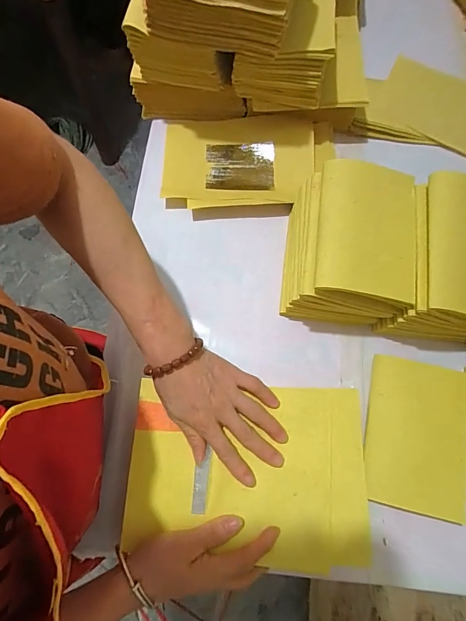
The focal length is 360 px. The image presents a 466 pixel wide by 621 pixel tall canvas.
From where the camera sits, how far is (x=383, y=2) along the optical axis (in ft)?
2.351

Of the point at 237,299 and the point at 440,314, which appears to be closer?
the point at 440,314

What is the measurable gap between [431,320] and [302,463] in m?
0.212

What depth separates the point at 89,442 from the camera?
12.02 inches

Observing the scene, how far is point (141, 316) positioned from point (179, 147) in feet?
1.153

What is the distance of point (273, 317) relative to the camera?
0.474m

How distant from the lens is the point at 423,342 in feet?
1.531

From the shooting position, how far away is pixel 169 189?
505mm

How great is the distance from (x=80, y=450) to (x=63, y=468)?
3.1cm

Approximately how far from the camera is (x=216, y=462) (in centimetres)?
35.9

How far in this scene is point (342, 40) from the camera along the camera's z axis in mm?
547

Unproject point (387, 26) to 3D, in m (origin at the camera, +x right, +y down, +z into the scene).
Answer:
(0.313, -0.576, 0.726)

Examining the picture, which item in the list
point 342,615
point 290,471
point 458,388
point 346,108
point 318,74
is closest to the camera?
point 290,471

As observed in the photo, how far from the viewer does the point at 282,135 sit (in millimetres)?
559

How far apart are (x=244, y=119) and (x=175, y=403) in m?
0.457

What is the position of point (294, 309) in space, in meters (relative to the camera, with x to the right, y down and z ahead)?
(0.077, -0.001, 0.449)

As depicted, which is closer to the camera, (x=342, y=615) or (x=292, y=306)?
(x=292, y=306)

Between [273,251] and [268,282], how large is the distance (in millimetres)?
47

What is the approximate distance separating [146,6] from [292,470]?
533mm

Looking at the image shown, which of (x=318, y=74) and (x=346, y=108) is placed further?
(x=346, y=108)

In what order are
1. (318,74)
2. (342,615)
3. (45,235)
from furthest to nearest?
(45,235), (342,615), (318,74)

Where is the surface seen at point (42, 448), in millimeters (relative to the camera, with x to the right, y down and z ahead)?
(-119, 87, 224)

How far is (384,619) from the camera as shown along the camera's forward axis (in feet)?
3.353
